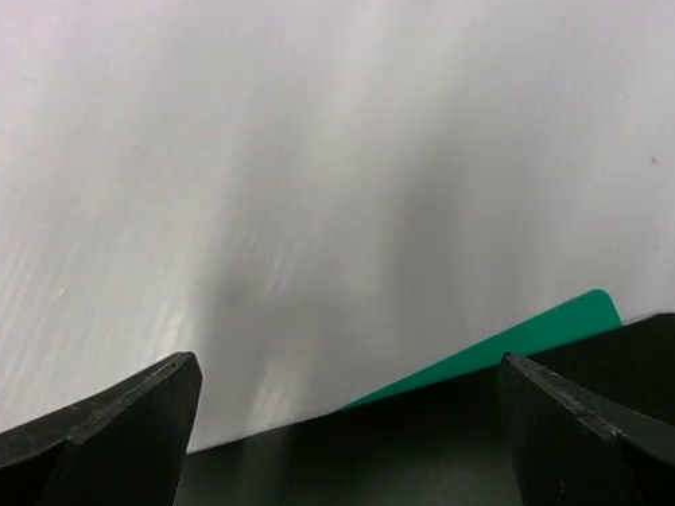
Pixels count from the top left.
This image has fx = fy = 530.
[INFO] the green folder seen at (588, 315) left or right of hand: right
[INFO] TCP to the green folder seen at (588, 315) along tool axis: 3 cm
